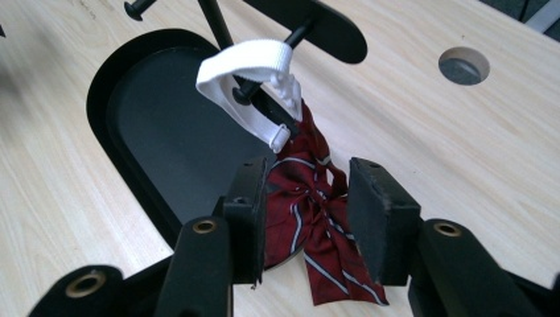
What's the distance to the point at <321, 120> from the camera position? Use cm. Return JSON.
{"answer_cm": 29.6}
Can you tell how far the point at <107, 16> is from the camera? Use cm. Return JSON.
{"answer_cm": 39.3}
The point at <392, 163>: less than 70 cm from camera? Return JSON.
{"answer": true}
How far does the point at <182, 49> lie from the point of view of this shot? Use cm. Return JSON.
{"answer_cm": 34.6}
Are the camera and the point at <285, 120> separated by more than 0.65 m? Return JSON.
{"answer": false}
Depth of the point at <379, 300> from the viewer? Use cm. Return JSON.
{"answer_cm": 21.2}
